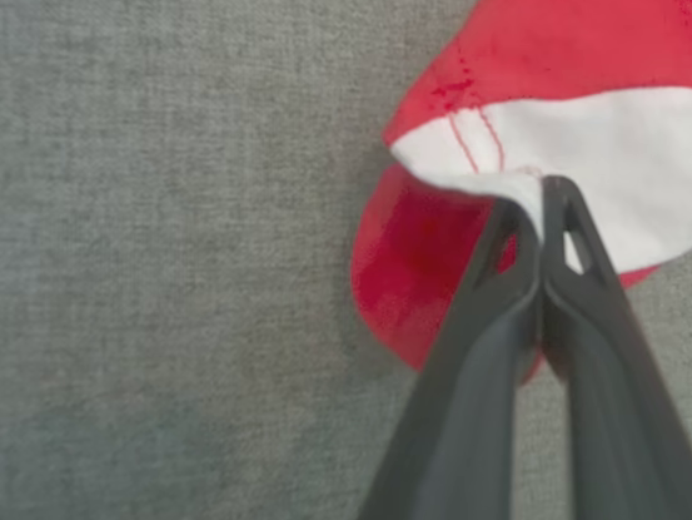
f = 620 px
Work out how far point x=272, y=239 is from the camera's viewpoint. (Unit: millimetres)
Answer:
122 mm
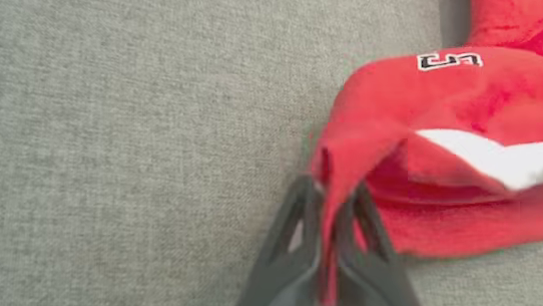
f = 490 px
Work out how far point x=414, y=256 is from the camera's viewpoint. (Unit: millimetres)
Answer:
164 mm
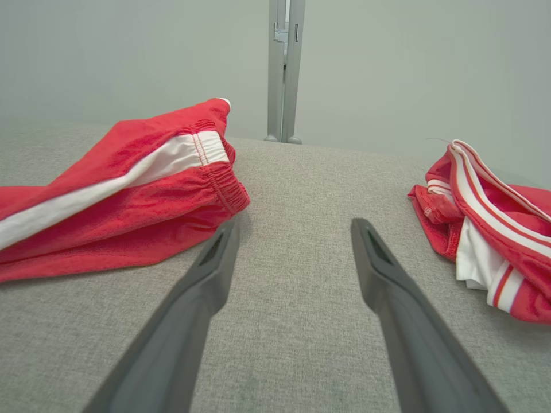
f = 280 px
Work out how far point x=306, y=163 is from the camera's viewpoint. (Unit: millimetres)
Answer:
362 mm
